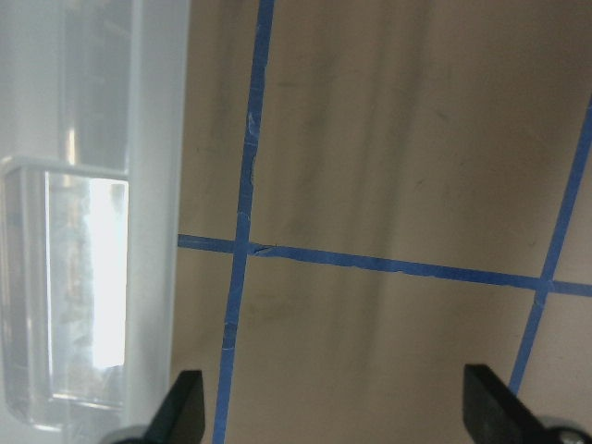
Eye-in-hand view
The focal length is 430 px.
- Along the viewing direction, how far away is the point at (x=413, y=175)? No need to be exact.
- 12 in
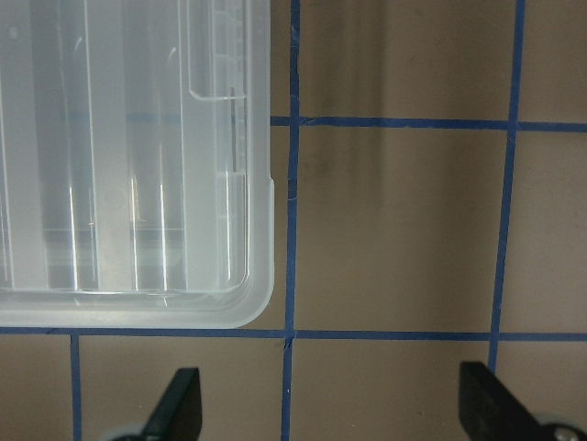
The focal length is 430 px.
- Along the viewing direction, how far away is the point at (x=467, y=141)? No need to be exact.
- 18 in
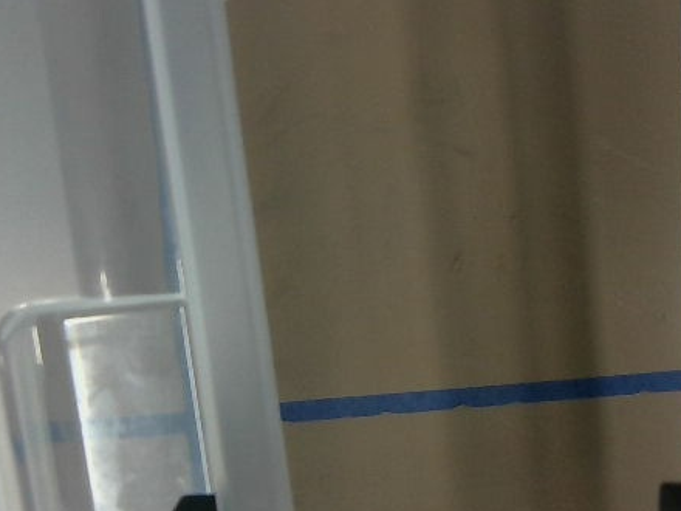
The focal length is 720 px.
- Along the viewing direction, how far away is the point at (x=474, y=386)? No need to be exact.
- 13 in
